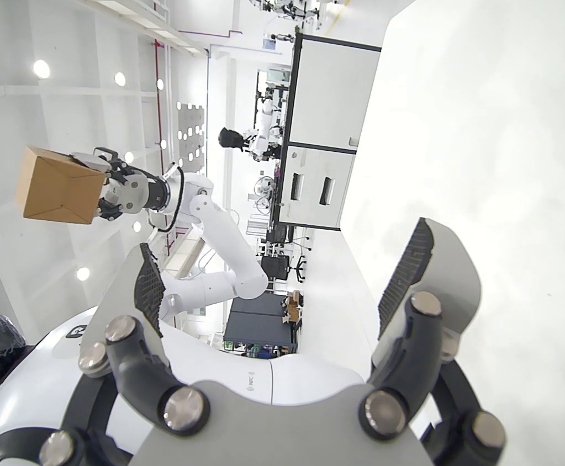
| the point at <287, 304> distance from lens | 544.6 cm |
| Euclidean distance the point at <365, 338> to the point at <287, 304> | 339.1 cm |
| the point at <519, 423> range from camera | 20.9 cm |
| the point at <527, 165> camera distance | 24.0 cm |
| the point at <365, 338> depth from viewpoint | 216.7 cm |
| the point at <316, 81> camera distance | 93.8 cm |
